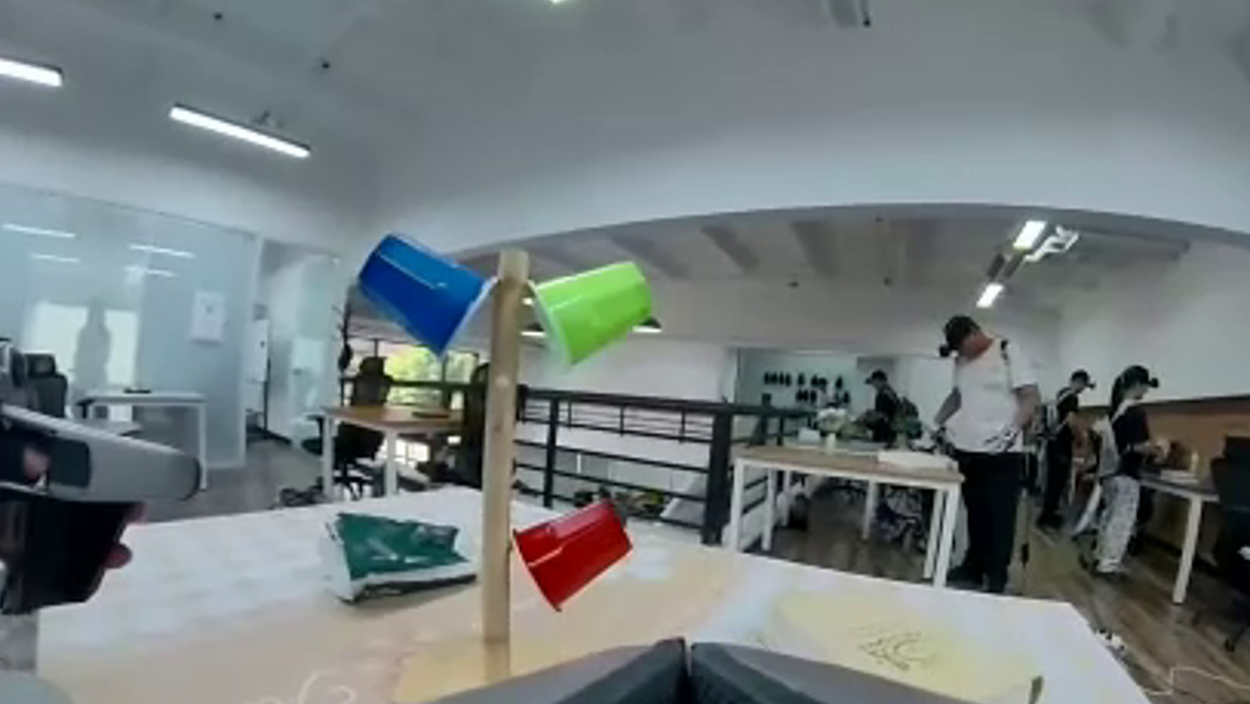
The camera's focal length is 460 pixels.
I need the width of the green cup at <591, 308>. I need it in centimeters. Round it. approximately 5 centimeters
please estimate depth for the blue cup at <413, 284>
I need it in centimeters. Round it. approximately 27 centimeters
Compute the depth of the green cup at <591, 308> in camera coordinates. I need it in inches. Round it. approximately 13 inches
